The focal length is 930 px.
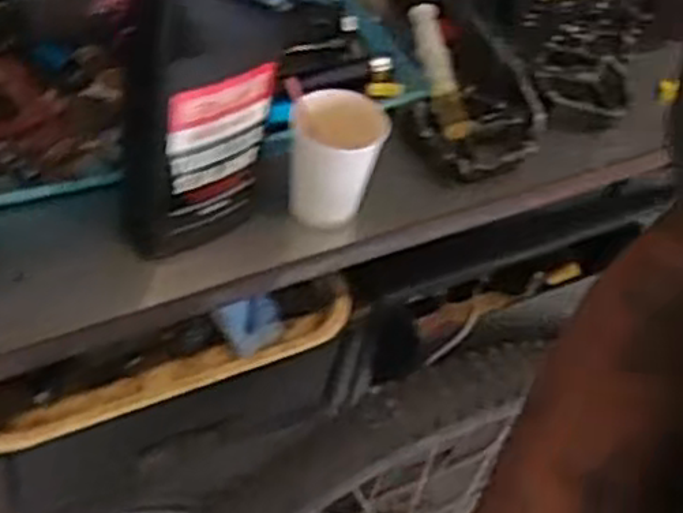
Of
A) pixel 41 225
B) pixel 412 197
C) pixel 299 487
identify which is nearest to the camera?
pixel 41 225

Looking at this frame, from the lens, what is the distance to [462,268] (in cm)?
91.8

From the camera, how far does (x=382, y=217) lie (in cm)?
74.5

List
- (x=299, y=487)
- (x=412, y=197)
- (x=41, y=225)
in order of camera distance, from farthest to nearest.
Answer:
1. (x=299, y=487)
2. (x=412, y=197)
3. (x=41, y=225)

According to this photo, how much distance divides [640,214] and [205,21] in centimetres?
60.6

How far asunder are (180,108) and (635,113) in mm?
495

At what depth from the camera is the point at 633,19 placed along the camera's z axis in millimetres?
1039

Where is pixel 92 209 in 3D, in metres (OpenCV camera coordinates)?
(-0.194, -0.037, 0.707)

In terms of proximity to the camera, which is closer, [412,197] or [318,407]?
[412,197]

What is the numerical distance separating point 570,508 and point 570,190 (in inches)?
18.35

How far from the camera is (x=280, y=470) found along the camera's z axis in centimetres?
87.1

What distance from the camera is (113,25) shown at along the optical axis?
827 mm

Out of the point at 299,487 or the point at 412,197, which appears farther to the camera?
the point at 299,487

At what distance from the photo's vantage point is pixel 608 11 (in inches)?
41.19

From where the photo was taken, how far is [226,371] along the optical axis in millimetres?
763

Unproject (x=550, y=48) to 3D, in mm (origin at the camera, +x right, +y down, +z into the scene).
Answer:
(209, -212, 958)

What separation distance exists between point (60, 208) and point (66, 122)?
131 mm

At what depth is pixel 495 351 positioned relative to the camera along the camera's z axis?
36.96 inches

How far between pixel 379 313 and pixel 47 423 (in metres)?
0.341

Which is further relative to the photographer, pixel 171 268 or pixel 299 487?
pixel 299 487

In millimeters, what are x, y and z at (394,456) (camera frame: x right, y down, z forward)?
(45, 177, 868)

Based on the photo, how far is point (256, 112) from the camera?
65.5 centimetres

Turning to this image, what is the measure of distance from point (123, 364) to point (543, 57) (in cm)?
50.5
